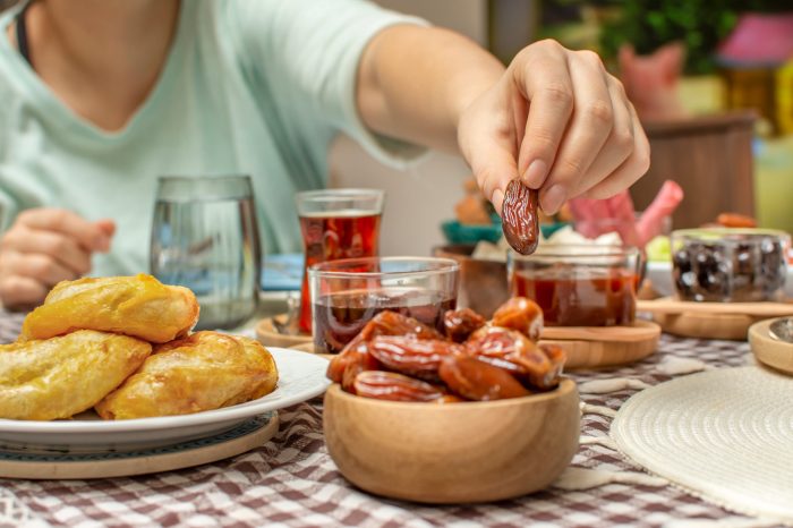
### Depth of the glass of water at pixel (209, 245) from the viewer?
about 44.3 inches

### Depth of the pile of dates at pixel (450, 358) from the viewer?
about 25.5 inches

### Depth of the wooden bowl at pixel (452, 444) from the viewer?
about 24.9 inches

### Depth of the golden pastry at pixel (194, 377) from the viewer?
about 28.2 inches

